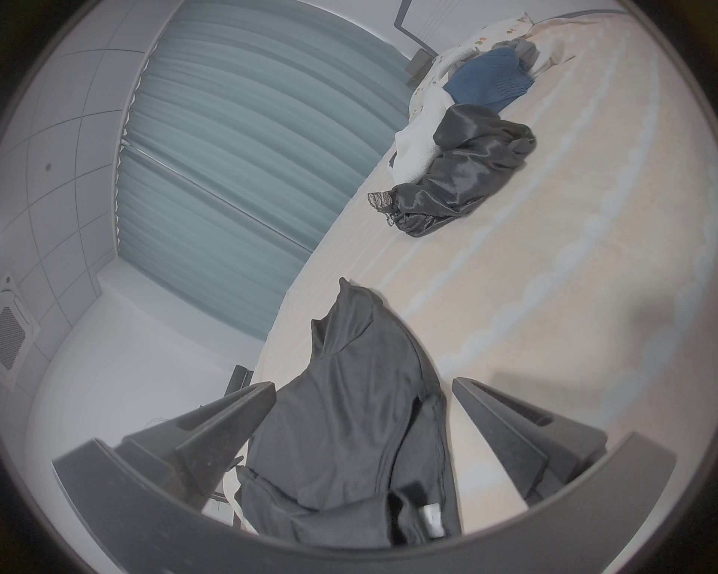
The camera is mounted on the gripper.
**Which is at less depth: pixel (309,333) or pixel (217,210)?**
Pixel (309,333).

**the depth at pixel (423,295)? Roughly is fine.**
0.2 m.

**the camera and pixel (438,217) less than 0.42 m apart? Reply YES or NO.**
YES.

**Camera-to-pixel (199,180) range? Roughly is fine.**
1.3 m.

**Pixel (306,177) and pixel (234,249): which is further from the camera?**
Pixel (234,249).

